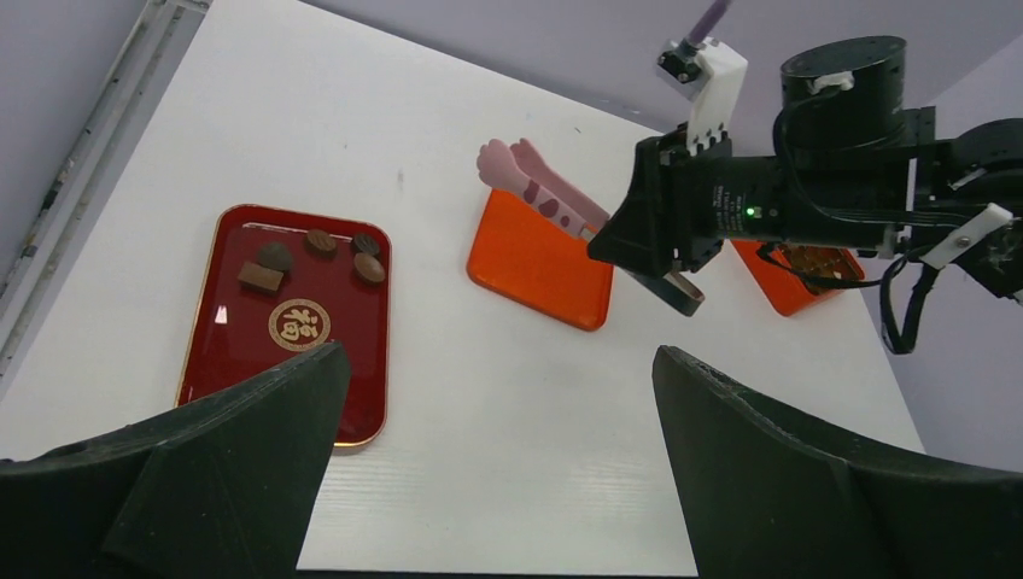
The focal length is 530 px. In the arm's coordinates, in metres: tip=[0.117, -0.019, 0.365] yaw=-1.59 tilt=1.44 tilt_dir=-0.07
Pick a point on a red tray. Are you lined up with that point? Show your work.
Red tray: pixel (243, 338)
Spot straight below the gripper: (348, 517)
Gap right in the picture ≈ -0.118 m
Gap up in the picture ≈ 0.144 m
Picture right, in the arm's axes = (cos(yaw), sin(yaw)) = (cos(-1.59), sin(-1.59)) = (-0.019, -1.000)
Picture up, in the arm's axes = (-sin(yaw), cos(yaw)) = (1.000, -0.019)
Move = gap right · picture right + gap up · picture up = -0.118 · (-0.019, -1.000) + 0.144 · (1.000, -0.019) = (0.146, 0.115) m
Target = tip + move = (0.117, -0.019) + (0.146, 0.115) = (0.263, 0.096) m
Distance to move = √(0.146² + 0.115²) = 0.186 m
Lined up (within 0.02 m)? 0.186 ≥ 0.02, so no
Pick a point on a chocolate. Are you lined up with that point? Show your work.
Chocolate: pixel (257, 278)
Spot straight below the gripper: (348, 517)
Gap right in the picture ≈ -0.120 m
Gap up in the picture ≈ 0.199 m
Picture right, in the arm's axes = (cos(yaw), sin(yaw)) = (cos(-1.59), sin(-1.59)) = (-0.019, -1.000)
Picture up, in the arm's axes = (-sin(yaw), cos(yaw)) = (1.000, -0.019)
Move = gap right · picture right + gap up · picture up = -0.120 · (-0.019, -1.000) + 0.199 · (1.000, -0.019) = (0.201, 0.116) m
Target = tip + move = (0.117, -0.019) + (0.201, 0.116) = (0.318, 0.097) m
Distance to move = √(0.201² + 0.116²) = 0.232 m
Lined up (within 0.02 m)? 0.232 ≥ 0.02, so no
